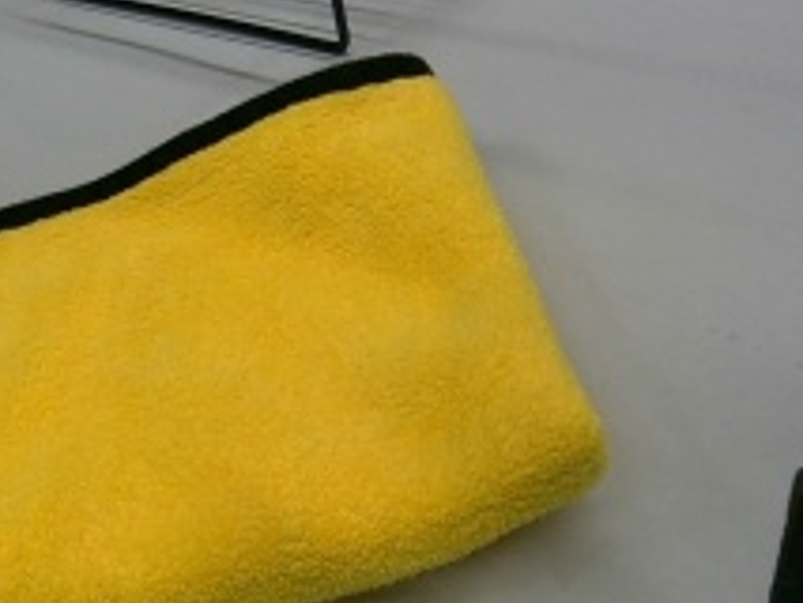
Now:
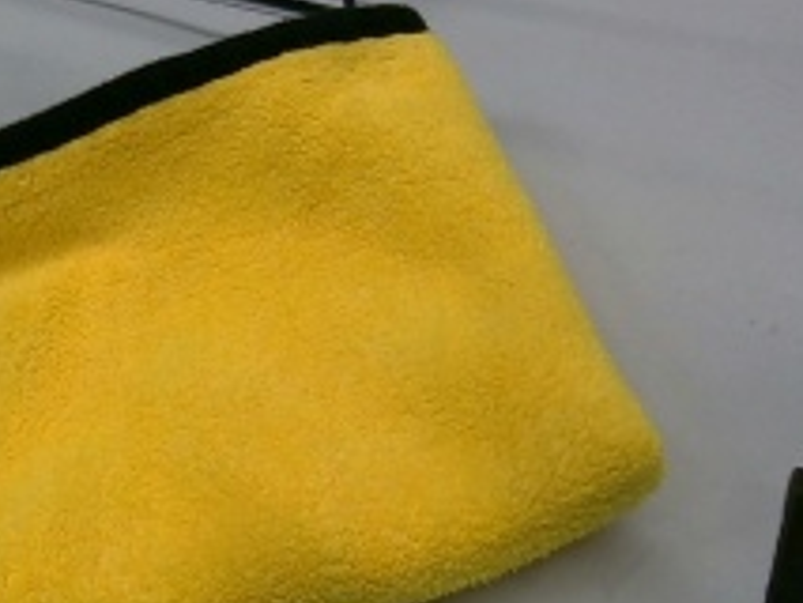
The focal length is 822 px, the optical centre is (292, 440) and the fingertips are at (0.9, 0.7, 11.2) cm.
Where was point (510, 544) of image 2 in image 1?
[458, 524]
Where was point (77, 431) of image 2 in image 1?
[71, 419]
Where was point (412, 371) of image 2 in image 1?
[381, 370]
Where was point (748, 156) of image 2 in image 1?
[722, 177]
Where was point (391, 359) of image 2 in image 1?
[362, 360]
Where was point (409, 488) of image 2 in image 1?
[367, 472]
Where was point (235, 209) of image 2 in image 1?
[240, 237]
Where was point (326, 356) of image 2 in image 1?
[305, 356]
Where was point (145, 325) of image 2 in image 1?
[138, 326]
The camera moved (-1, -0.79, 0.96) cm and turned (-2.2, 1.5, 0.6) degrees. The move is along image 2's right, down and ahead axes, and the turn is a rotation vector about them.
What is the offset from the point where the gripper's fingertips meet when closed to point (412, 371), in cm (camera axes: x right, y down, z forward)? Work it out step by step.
Match in image 1: (381, 370)
Lens distortion: small
With the camera's turn undone = (381, 370) rotated by (2.2, -1.5, -0.6) degrees = (359, 337)
Shift in x = 359 − 412 = -53 px
Pixels from centre = 359 − 292 = 67 px
Depth = (focal length × move right − pixels from centre × move ahead) ÷ shift = (822 × (-1) − 67 × 0.96) ÷ (-53) = (-822 − 64.32) ÷ (-53) = -886.32 ÷ (-53) = 16.7 cm
Right of the camera = (x − centre x) × depth ÷ focal length = (412 − 292) × 16.7 ÷ 822 = 2.4 cm
Down from the camera = (y − centre y) × depth ÷ focal length = (371 − 440) × 16.7 ÷ 822 = -1.4 cm
From the fingertips = (right, down, depth) − fingertips = (2.4, -1.4, 16.7) − (0.9, 0.7, 11.2) = (1.5, -2.1, 5.5) cm
Would closing now pinch that exact spot? no
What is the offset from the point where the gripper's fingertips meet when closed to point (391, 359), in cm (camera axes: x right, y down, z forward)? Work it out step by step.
Match in image 1: (362, 360)
Lens distortion: small
With the camera's turn undone = (362, 360) rotated by (2.2, -1.5, -0.6) degrees = (340, 328)
Shift in x = 340 − 391 = -51 px
Pixels from centre = 340 − 292 = 48 px
Depth = (focal length × move right − pixels from centre × move ahead) ÷ shift = (822 × (-1) − 48 × 0.96) ÷ (-51) = (-822 − 46.08) ÷ (-51) = -868.08 ÷ (-51) = 17.0 cm
Right of the camera = (x − centre x) × depth ÷ focal length = (391 − 292) × 17.0 ÷ 822 = 2.0 cm
Down from the camera = (y − centre y) × depth ÷ focal length = (359 − 440) × 17.0 ÷ 822 = -1.7 cm
From the fingertips = (right, down, depth) − fingertips = (2.0, -1.7, 17.0) − (0.9, 0.7, 11.2) = (1.1, -2.4, 5.8) cm
Would closing now pinch that exact spot? no
